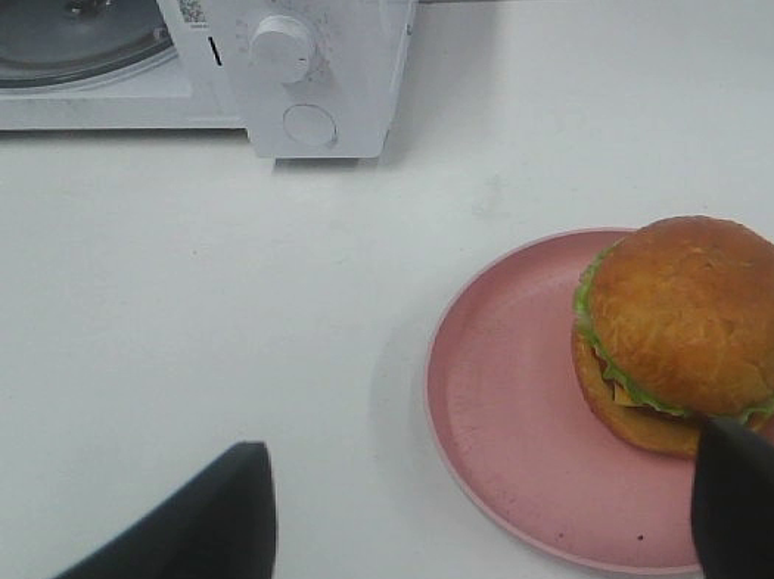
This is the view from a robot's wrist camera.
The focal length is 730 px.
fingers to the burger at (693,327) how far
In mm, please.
226 mm
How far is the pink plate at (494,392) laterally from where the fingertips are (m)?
right 0.018 m
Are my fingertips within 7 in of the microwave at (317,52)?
no
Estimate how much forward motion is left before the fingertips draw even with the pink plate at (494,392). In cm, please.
26.6 cm
